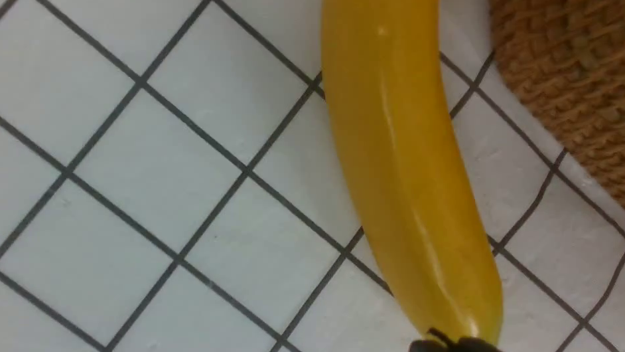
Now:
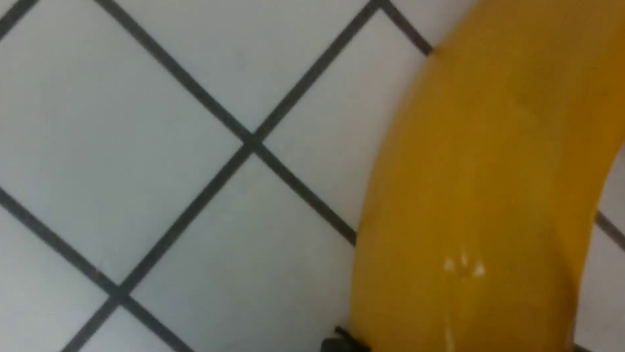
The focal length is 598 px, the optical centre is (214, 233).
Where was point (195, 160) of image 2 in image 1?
[180, 20]
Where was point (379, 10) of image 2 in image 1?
out of view
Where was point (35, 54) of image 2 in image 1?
out of view
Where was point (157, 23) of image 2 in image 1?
out of view
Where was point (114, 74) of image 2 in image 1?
out of view
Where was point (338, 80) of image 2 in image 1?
out of view
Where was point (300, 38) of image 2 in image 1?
out of view
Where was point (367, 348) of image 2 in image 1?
on the gripper
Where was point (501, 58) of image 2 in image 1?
out of view
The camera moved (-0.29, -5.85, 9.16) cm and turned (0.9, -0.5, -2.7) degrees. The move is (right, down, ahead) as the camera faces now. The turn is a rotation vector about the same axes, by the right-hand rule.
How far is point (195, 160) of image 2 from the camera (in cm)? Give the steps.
Same point in image 1: (180, 20)
Lens distortion: small
With the camera's turn undone = (180, 20) rotated by (-0.9, 0.5, 2.7) degrees = (195, 29)
Parallax in y = 29 - 160 = -131 px
Pixels from centre = 29 - 233 = -204 px
Depth = (focal length * move down - pixels from centre * move ahead) / parallax = (598 * (-5.85) - (-204) * 9.16) / (-131) = (-3498.3 - (-1868.64)) / (-131) = -1629.66 / (-131) = 12.4 cm
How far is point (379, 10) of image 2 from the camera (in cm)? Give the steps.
Same point in image 1: out of view, so can't triangulate
Depth ≈ 13.6 cm
